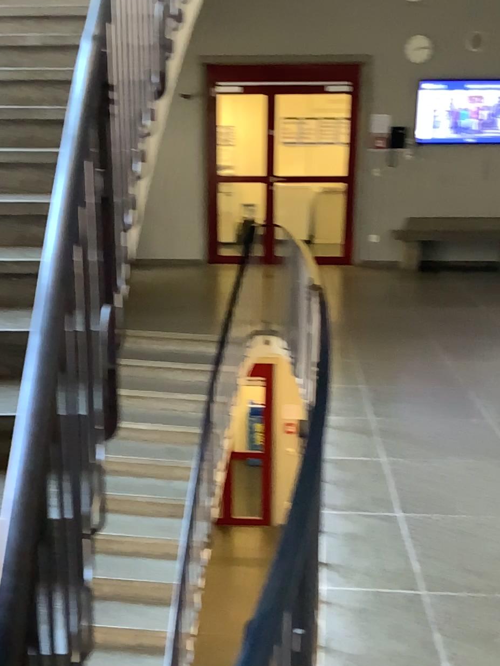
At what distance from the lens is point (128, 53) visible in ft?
9.53

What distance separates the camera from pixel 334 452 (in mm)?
4504

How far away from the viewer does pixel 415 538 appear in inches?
139

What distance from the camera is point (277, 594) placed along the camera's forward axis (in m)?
1.77

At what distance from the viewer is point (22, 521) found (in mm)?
1231

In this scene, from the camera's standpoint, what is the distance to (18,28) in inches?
164

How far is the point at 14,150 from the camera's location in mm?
3457

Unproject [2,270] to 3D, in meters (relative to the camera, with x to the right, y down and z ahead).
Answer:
(-0.78, -0.20, 2.73)

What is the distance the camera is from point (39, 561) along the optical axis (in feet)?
4.38

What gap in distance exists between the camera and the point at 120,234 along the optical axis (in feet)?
9.40

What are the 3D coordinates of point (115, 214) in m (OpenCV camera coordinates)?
(-0.44, -0.39, 2.85)

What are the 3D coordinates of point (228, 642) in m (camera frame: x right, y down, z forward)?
(-0.03, 0.45, 1.22)

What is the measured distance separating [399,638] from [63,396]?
177cm
